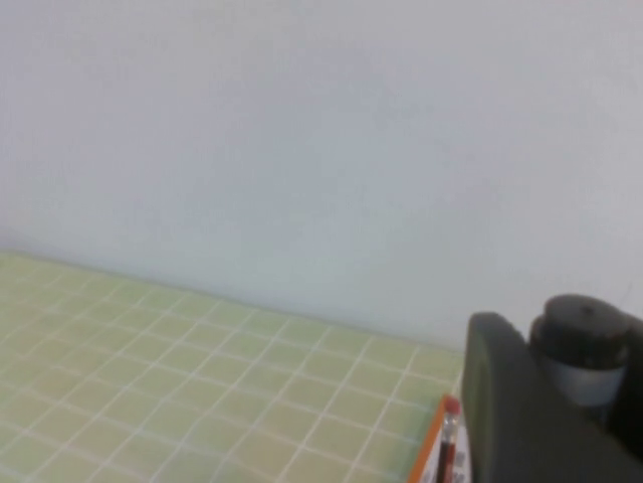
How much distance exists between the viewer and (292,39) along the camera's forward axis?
20.66 inches

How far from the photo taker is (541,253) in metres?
0.52

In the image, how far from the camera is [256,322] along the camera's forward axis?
0.66m

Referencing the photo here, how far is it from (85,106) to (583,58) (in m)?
0.49

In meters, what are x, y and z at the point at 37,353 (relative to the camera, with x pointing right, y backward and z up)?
(-0.287, -0.638, -0.110)

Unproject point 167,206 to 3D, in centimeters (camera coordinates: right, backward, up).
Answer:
(-16.6, -69.0, 4.7)

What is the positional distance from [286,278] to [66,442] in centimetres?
26.4

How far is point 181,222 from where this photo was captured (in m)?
0.69

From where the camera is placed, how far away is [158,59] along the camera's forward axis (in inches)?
23.39

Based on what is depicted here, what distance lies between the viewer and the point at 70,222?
2.531ft

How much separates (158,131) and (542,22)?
1.265 feet

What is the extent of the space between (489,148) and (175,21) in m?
0.31

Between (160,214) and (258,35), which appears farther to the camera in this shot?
(160,214)

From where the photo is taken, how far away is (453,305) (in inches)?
22.94

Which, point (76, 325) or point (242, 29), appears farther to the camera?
point (76, 325)

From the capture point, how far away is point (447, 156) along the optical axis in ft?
1.68

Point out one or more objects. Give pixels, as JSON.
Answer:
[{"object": "pencil", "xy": [449, 447]}]

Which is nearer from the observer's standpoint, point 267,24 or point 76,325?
point 267,24
